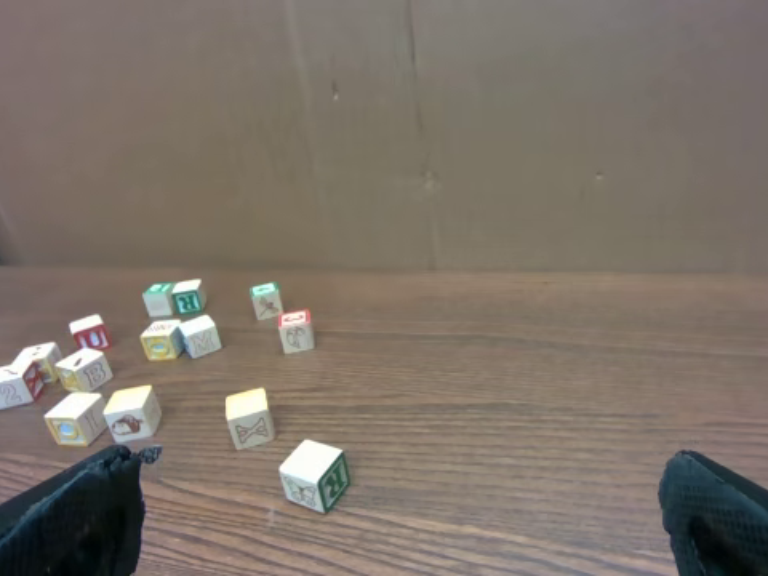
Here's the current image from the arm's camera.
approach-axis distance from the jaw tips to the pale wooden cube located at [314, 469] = 17.1 cm
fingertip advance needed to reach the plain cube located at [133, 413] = 25.0 cm
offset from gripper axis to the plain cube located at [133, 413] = 22.0 cm left and 18.5 cm down
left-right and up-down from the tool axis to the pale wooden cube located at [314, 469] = 6.3 cm left and 16.4 cm down
